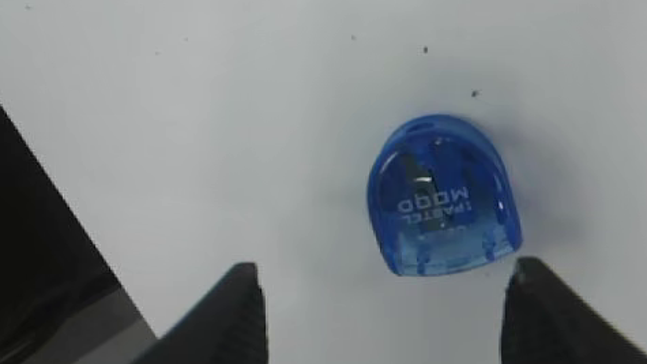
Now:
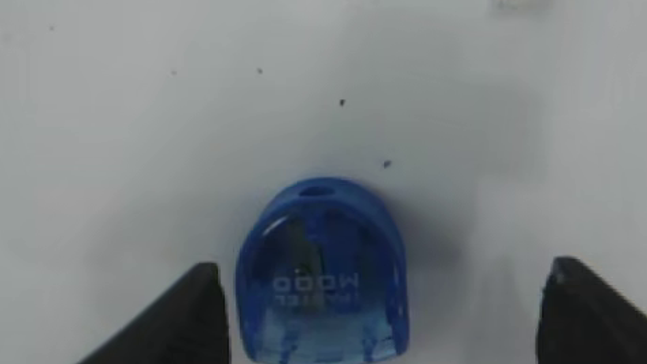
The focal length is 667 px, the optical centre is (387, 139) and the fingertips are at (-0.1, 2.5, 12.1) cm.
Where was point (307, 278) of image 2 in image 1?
[424, 198]
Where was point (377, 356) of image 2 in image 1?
[498, 254]
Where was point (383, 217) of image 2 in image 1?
[478, 136]
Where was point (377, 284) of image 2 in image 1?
[485, 193]
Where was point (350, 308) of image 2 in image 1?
[466, 216]
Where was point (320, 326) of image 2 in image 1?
[445, 238]
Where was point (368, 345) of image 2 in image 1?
[488, 247]
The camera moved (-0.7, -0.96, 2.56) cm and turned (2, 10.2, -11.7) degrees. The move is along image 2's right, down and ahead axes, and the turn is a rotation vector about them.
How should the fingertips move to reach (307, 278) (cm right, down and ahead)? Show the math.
Same point in image 1: (424, 198)
Lens distortion: small
Corrected for the turn = (424, 198) rotated by (-2, -10.2, 11.7) degrees = (290, 216)
Shift in y = 216 − 278 = -62 px
Pixels from centre = 216 − 139 = 77 px
Depth = (focal length × move down − pixels from centre × move ahead) ÷ shift = (667 × (-0.96) − 77 × 2.56) ÷ (-62) = (-640.32 − 197.12) ÷ (-62) = -837.44 ÷ (-62) = 13.5 cm
Right of the camera = (x − centre x) × depth ÷ focal length = (307 − 387) × 13.5 ÷ 667 = -1.6 cm
Down from the camera = (y − centre y) × depth ÷ focal length = (278 − 139) × 13.5 ÷ 667 = 2.8 cm
Offset = (right, down, depth) − fingertips = (-1.6, 2.8, 13.5) − (-0.1, 2.5, 12.1) = (-1.5, 0.3, 1.4) cm
If I closed now, would that point be between the fingertips? maybe
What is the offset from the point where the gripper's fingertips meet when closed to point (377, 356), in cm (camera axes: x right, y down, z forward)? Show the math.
Same point in image 1: (498, 254)
Lens distortion: small
Corrected for the turn = (498, 254) rotated by (-2, -10.2, 11.7) degrees = (352, 285)
Shift in y = 285 − 356 = -71 px
Pixels from centre = 285 − 139 = 146 px
Depth = (focal length × move down − pixels from centre × move ahead) ÷ shift = (667 × (-0.96) − 146 × 2.56) ÷ (-71) = (-640.32 − 373.76) ÷ (-71) = -1014.08 ÷ (-71) = 14.3 cm
Right of the camera = (x − centre x) × depth ÷ focal length = (377 − 387) × 14.3 ÷ 667 = -0.2 cm
Down from the camera = (y − centre y) × depth ÷ focal length = (356 − 139) × 14.3 ÷ 667 = 4.7 cm
Offset = (right, down, depth) − fingertips = (-0.2, 4.7, 14.3) − (-0.1, 2.5, 12.1) = (-0.1, 2.2, 2.2) cm
If I closed now, would that point be between the fingertips? no
